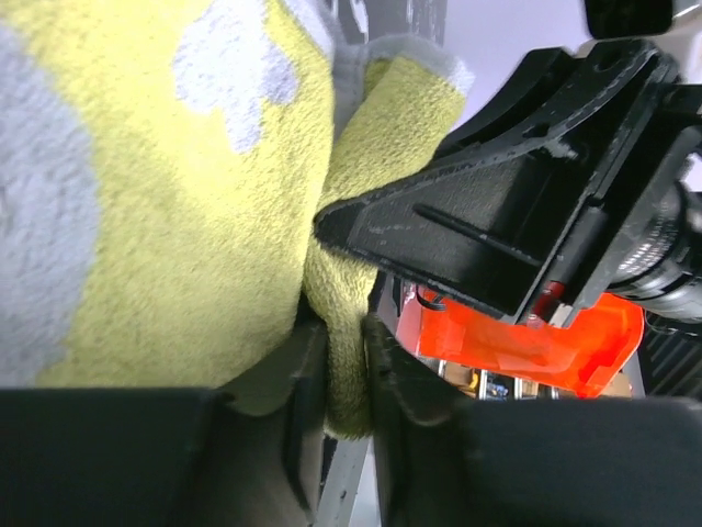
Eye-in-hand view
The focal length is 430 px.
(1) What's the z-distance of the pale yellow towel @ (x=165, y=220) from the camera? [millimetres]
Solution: 81 mm or so.
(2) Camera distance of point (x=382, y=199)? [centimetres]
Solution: Looks like 13 cm.
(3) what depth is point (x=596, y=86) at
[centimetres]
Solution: About 14 cm.
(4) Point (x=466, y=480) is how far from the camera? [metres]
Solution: Its depth is about 0.03 m.
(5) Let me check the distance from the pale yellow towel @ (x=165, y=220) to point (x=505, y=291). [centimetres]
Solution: The distance is about 12 cm.
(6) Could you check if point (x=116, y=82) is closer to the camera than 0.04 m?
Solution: Nope.
